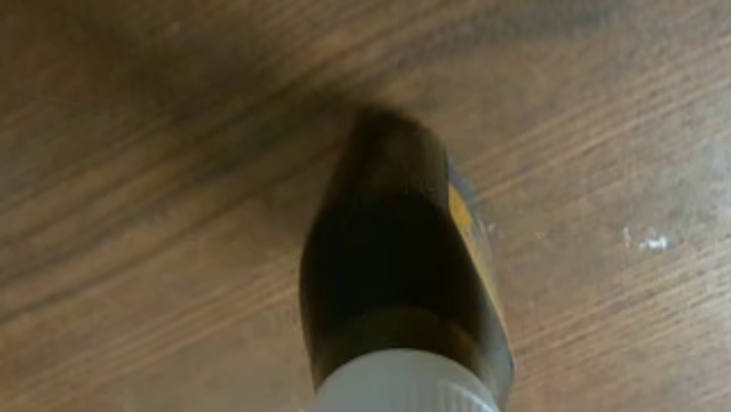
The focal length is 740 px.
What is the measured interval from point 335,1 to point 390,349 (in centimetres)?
10.2

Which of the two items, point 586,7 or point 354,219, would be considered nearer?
point 354,219

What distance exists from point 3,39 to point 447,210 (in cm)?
12.2

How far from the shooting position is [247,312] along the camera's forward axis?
20.6 centimetres

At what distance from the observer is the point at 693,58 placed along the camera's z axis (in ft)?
0.57

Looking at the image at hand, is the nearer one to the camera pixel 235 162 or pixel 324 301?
pixel 324 301

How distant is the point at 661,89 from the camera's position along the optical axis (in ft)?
0.58

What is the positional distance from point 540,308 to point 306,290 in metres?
0.09

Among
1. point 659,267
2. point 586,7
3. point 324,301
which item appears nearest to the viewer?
point 324,301

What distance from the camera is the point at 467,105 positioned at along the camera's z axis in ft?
0.60

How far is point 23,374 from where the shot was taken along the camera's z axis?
8.62 inches

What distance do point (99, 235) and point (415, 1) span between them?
0.10 metres

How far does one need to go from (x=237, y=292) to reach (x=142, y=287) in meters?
0.03

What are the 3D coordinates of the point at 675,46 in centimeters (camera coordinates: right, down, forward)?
(7.4, -3.8, 17.4)

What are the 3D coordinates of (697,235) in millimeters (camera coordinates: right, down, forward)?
(87, 8, 189)

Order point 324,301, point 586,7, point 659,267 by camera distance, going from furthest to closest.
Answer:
point 659,267 > point 586,7 > point 324,301

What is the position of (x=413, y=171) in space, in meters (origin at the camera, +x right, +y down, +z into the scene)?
(0.010, -0.007, 0.149)

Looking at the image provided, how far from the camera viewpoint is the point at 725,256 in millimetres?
191

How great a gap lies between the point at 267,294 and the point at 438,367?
0.11 metres

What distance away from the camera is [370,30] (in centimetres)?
17.8

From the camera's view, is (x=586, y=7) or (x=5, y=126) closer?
(x=586, y=7)

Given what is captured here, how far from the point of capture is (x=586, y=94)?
17.9 centimetres

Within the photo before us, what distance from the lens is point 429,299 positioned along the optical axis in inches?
4.51
